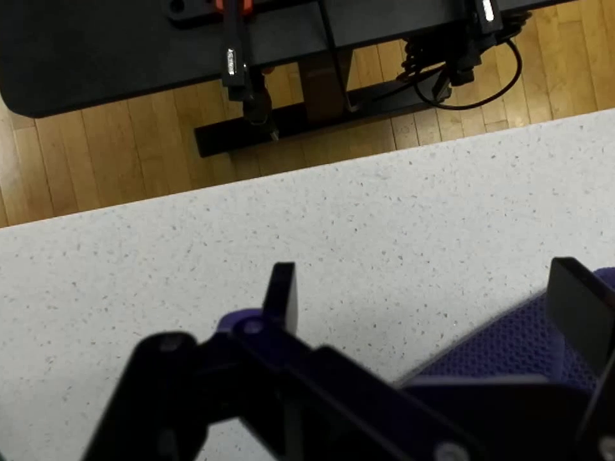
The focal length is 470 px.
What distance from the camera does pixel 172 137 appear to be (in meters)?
1.193

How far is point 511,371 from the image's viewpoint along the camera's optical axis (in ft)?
1.062

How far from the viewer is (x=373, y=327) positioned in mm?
328

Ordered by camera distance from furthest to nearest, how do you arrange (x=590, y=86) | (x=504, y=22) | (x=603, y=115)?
1. (x=590, y=86)
2. (x=504, y=22)
3. (x=603, y=115)

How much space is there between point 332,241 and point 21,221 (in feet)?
3.758

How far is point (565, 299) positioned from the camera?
0.143 m

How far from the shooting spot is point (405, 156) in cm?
32.6

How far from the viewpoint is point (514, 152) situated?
0.324m

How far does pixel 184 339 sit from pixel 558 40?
1288 mm

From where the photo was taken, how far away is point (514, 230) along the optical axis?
325mm

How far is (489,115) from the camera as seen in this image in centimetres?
113.0

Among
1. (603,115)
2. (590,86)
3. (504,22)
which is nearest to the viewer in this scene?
(603,115)

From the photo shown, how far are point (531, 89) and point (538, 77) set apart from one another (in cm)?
3.3

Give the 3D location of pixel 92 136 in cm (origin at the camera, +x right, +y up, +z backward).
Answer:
(-53.1, 23.3, -119.7)

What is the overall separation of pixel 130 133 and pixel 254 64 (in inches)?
35.27

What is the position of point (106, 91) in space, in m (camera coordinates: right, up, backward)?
(-0.166, 0.116, -0.400)

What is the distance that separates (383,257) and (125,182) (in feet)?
3.352

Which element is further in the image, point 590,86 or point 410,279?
point 590,86

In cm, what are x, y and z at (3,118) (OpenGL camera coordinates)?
(-74.3, 27.6, -119.7)

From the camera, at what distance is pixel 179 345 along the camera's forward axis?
0.109 m

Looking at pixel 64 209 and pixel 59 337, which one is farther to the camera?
pixel 64 209

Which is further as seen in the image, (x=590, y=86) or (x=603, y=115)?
(x=590, y=86)

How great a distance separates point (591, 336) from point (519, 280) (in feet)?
0.687
